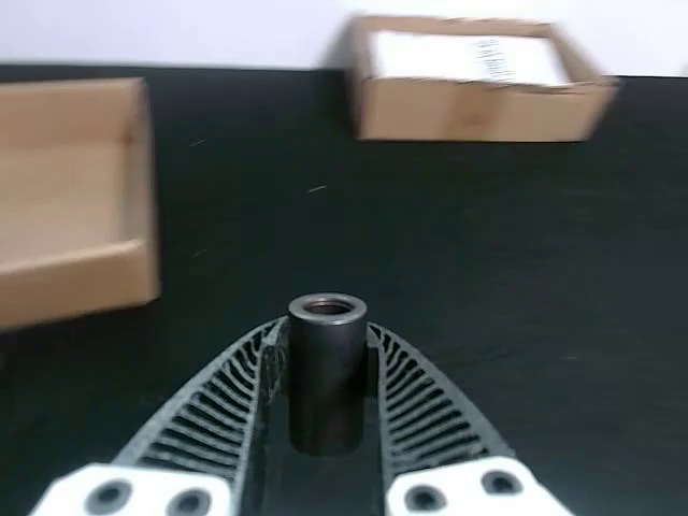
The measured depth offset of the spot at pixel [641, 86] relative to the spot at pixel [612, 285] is 0.18 m.
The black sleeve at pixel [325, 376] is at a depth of 0.12 m.
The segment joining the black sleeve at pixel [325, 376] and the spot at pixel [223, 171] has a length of 0.25 m.
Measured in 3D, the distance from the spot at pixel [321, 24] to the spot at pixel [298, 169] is 0.14 m.
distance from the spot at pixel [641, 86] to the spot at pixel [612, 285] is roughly 0.28 m
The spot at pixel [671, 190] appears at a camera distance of 0.36 m.
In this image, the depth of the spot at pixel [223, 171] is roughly 0.34 m.
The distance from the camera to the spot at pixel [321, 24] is 0.40 m.
